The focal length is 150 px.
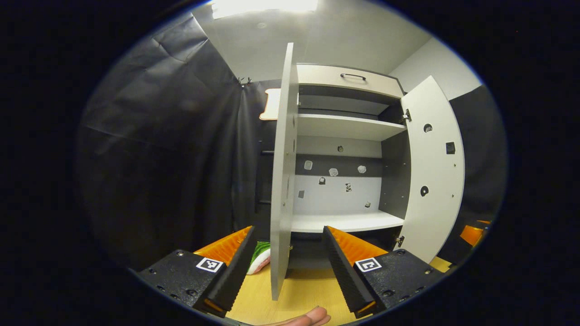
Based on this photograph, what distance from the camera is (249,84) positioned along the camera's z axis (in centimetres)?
98.8

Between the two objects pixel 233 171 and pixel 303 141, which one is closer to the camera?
pixel 303 141

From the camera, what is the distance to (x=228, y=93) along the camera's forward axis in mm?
772

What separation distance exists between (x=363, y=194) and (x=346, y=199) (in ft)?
0.331

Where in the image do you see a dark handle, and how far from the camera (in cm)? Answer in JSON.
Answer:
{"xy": [354, 75], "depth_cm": 44.7}

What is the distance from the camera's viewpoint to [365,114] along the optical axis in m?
0.699

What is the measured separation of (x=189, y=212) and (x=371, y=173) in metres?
0.933

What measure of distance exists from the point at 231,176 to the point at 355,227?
0.816 meters

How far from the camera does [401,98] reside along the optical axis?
421 mm

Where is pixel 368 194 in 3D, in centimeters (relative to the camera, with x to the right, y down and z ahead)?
(42.9, 18.3, 69.1)

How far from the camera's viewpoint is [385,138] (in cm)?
62.3

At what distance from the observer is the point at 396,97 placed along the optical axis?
1.411 ft

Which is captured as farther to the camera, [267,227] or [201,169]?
[267,227]

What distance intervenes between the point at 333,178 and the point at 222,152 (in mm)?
654

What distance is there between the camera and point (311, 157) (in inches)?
28.50

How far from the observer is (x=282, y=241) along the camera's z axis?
0.795 feet

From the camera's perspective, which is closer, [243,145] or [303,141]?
[303,141]

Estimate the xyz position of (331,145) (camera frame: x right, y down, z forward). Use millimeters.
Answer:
(217, -113, 717)

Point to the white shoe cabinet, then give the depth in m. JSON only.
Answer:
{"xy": [344, 127], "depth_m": 0.536}

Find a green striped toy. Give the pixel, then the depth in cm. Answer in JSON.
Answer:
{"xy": [260, 260], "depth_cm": 50.8}
